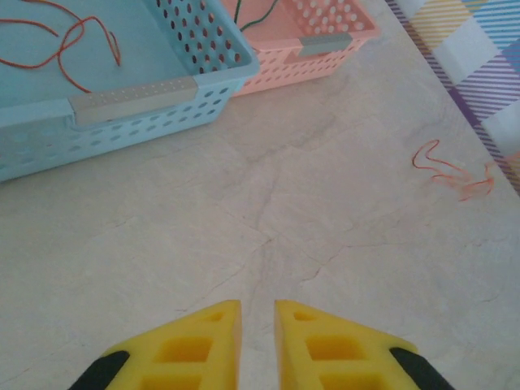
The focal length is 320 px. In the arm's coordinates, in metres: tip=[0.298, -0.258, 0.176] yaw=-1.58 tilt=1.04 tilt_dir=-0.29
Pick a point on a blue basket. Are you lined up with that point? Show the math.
Blue basket: pixel (134, 97)
Going straight down, the gripper lands at: (158, 351)
Offset right in the image ≈ -0.050 m
Offset up in the image ≈ 0.129 m
Image right, in the arm's axes = (cos(yaw), sin(yaw)) = (cos(-1.58), sin(-1.58)) = (-0.009, -1.000)
Image up, in the arm's axes = (-sin(yaw), cos(yaw)) = (1.000, -0.009)
Move = offset right × image right + offset up × image up = -0.050 × (-0.009, -1.000) + 0.129 × (1.000, -0.009) = (0.129, 0.049) m
Goal = tip + move = (0.298, -0.258) + (0.129, 0.049) = (0.427, -0.209) m
Distance to move = √(0.129² + 0.049²) = 0.138 m
Lined up (within 0.02 m)? 0.138 ≥ 0.02, so no
